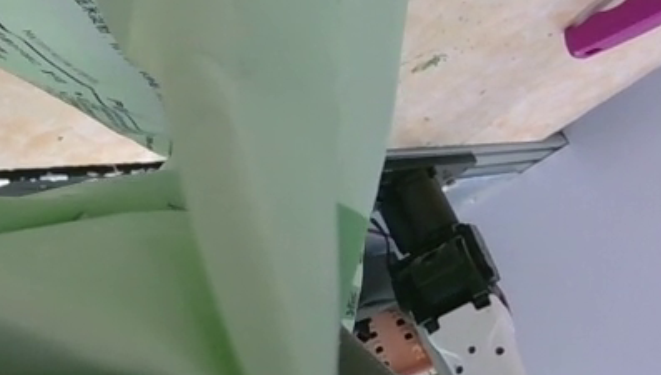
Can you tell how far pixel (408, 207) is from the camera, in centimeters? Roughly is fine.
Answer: ~66 centimeters.
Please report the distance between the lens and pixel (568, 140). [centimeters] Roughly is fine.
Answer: ~91 centimeters.
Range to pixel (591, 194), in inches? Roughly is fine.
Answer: ~35 inches.
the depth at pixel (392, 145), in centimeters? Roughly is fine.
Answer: ~61 centimeters.
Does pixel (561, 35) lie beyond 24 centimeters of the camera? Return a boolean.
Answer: True
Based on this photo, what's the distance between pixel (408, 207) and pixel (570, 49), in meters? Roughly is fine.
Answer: ~0.20 meters.
